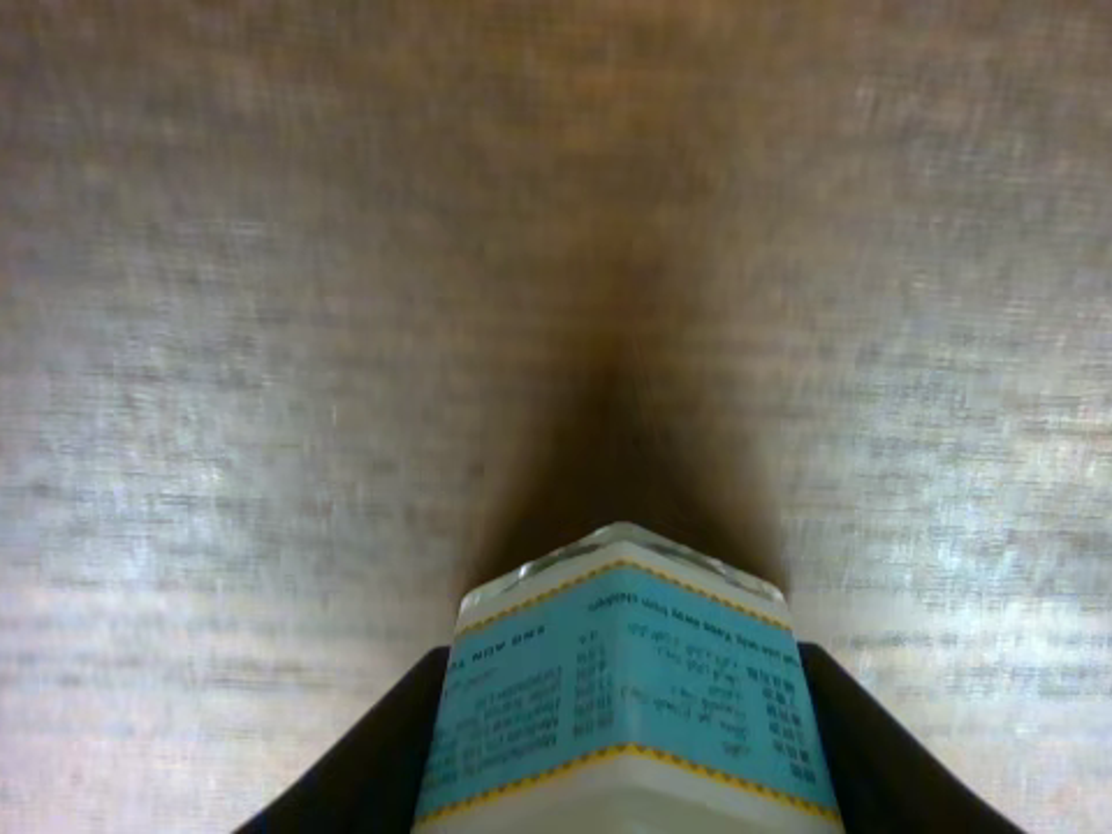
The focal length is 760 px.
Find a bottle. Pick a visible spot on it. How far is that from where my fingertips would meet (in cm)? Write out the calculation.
Where the fingertips would meet: at (627, 685), depth ≈ 9.5 cm
Bottle: at (624, 726), depth ≈ 6.5 cm
Forward = object depth - fingertip depth = 6.5 - 9.5 = -3.0 cm
Right of the fingertips ≈ 0.0 cm
Down from the fingertips ≈ -0.7 cm
Distance = √(forward² + right² + down²) = √((-3.0)² + 0.0² + (-0.7)²) = 3.1 cm
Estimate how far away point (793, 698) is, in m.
0.077
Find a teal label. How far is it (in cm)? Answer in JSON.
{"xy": [624, 668], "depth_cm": 6.9}
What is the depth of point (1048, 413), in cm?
8.1
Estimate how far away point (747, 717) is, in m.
0.072
